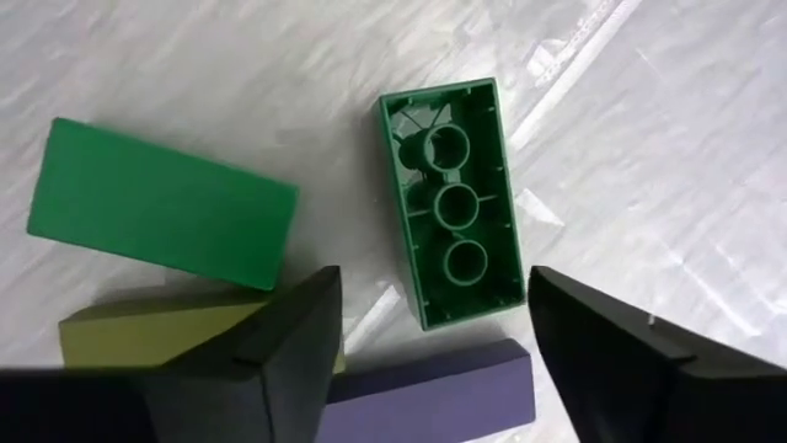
Q: For a two-finger grasp, how wide is the green block seen at (135, 201)?
A: About 0.029 m
Q: The purple block seen at (455, 398) or the green block seen at (135, 201), which one's closer?
A: The green block
